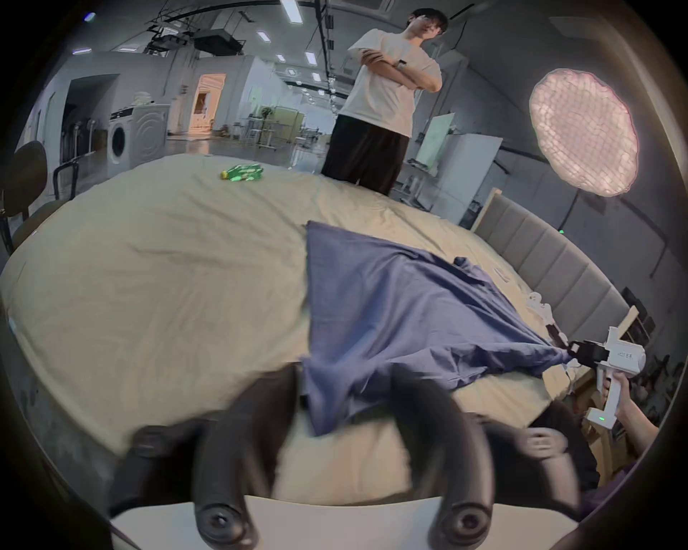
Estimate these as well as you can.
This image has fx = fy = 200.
1. is pixel (243, 117) closer than 300 centimeters to the camera
Yes or no?
No.
2. How much distance separates the camera from pixel (236, 245)?
Pixel (236, 245) sits about 32.4 centimeters away.
3. Looking from the camera, how much further away is pixel (235, 177) than pixel (200, 208)?
20.7 centimeters.
4. Estimate the distance that separates pixel (236, 245) and pixel (200, 208).
The distance is about 18.4 centimeters.
5. How far away does pixel (194, 349) sit from the point where this was shot?
17.0 centimeters or so.
6. For this image, determine the depth of pixel (329, 454).
I'd estimate 13.9 centimeters.
7. Distance of pixel (273, 234) from the lens?
Its depth is about 38.8 centimeters.
8. how far is pixel (329, 454) from pixel (235, 177) in real life
Around 76.1 centimeters.
